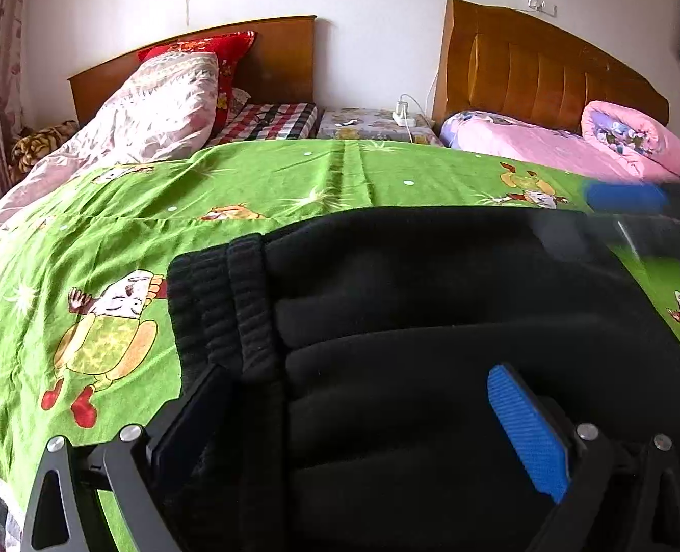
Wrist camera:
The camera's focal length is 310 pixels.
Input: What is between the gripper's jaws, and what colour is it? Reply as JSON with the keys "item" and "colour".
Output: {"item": "garment with a ribbed band", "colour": "black"}
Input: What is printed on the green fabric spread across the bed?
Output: It has cartoon characters and white starburst shapes printed on it.
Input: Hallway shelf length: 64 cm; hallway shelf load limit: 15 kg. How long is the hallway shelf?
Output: The hallway shelf is 64 cm long.
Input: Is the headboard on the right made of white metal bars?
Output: No, the headboard on the right is brown and looks like wood, with a panelled front.
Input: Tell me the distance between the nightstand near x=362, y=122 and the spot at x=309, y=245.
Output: 1.224 m
